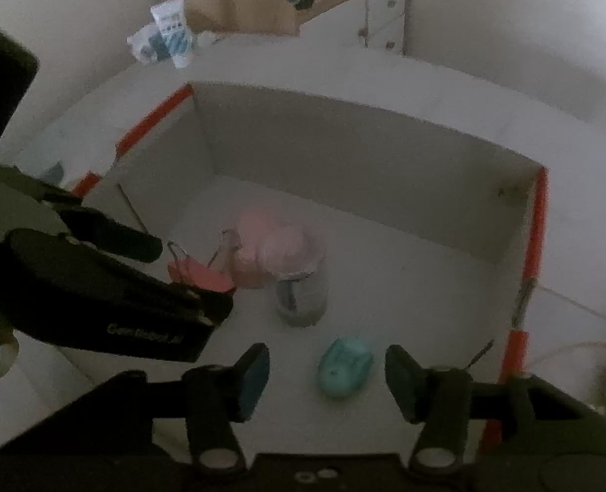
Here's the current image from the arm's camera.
[INFO] further back: the point at [413, 112] or the point at [318, 117]: the point at [413, 112]
[INFO] the point at [78, 65] depth value: 54.6 cm
[INFO] the point at [149, 242] depth value: 21.9 cm
[INFO] the point at [149, 242] to the point at [413, 112] dist: 32.4 cm
[INFO] deeper object, the point at [266, 59] vs the point at [184, 137]: the point at [266, 59]
